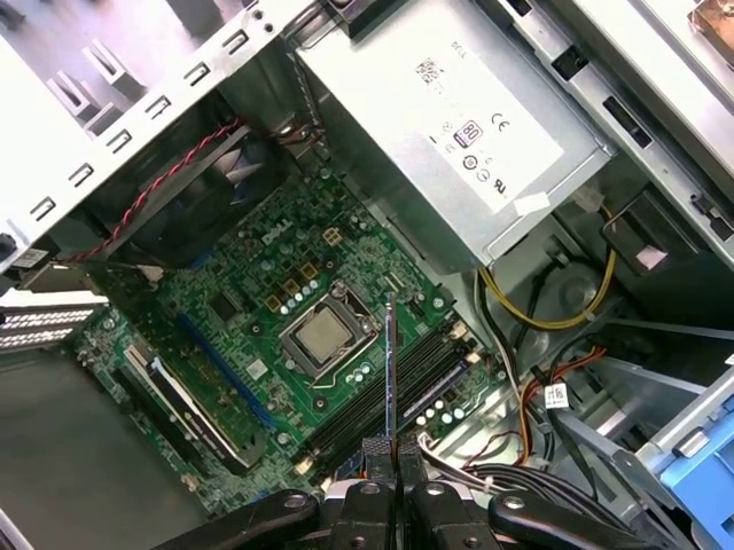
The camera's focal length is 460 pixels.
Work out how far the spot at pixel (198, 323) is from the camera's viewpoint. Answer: Around 0.35 meters.
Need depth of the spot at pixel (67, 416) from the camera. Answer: Around 0.30 meters.
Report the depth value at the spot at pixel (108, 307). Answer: Around 0.35 meters.
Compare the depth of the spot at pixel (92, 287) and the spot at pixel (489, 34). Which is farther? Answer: The spot at pixel (92, 287).
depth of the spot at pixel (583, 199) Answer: Around 0.28 meters.
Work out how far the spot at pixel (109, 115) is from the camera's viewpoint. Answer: Around 0.33 meters.
